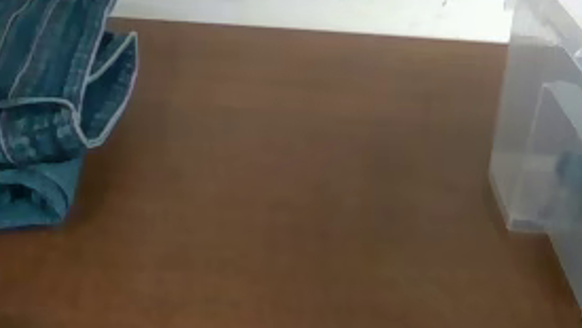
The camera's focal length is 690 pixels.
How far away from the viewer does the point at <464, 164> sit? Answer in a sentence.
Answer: The camera is separated from the point at <464, 164> by 0.459 m.
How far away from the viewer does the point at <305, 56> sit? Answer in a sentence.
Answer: The camera is separated from the point at <305, 56> by 0.577 m.
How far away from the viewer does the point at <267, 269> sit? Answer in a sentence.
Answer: The camera is separated from the point at <267, 269> by 0.361 m.
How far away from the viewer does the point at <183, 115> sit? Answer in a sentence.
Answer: The camera is separated from the point at <183, 115> by 0.482 m.
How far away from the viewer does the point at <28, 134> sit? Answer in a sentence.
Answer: The camera is separated from the point at <28, 134> by 0.345 m.
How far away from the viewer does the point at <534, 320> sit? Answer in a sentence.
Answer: The camera is separated from the point at <534, 320> by 0.348 m.
